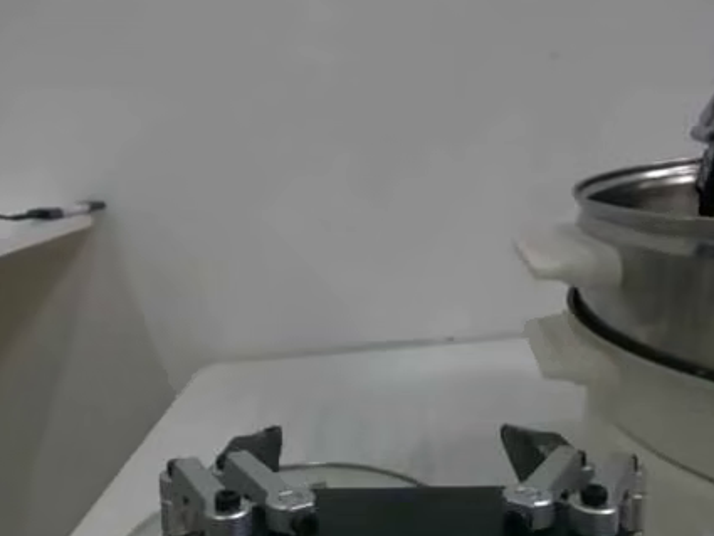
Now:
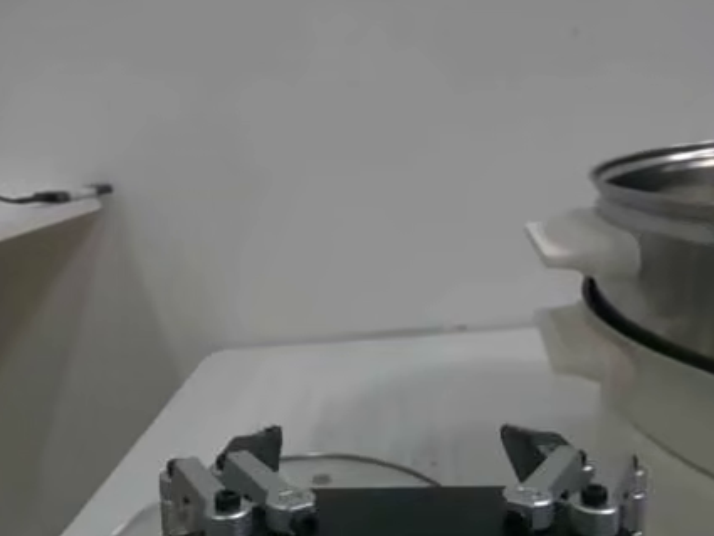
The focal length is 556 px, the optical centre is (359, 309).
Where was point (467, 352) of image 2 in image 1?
[457, 360]
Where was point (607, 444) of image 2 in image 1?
[596, 445]
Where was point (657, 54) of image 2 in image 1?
[633, 73]
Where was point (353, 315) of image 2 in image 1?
[345, 326]
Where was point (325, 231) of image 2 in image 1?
[316, 244]
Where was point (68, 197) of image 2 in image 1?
[60, 213]
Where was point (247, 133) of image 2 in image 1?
[240, 150]
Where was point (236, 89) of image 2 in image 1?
[228, 107]
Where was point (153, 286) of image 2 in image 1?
[146, 300]
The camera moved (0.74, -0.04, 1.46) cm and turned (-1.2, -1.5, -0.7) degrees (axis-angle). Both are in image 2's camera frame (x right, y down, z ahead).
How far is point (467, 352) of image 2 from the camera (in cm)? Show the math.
Same point in image 1: (457, 360)
Lens distortion: small
With the camera's turn undone = (457, 360) rotated by (1.2, 1.5, 0.7) degrees = (471, 350)
Shift in x = 471 - 467 = 4 px, too small to triangulate
Depth by eye ≈ 64.1 cm
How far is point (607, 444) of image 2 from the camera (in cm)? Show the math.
Same point in image 1: (596, 445)
Lens distortion: small
With the camera's turn undone = (596, 445) rotated by (1.2, 1.5, 0.7) degrees = (611, 437)
Shift in y = 437 - 444 = -7 px, too small to triangulate
Depth by eye ≈ 34.3 cm
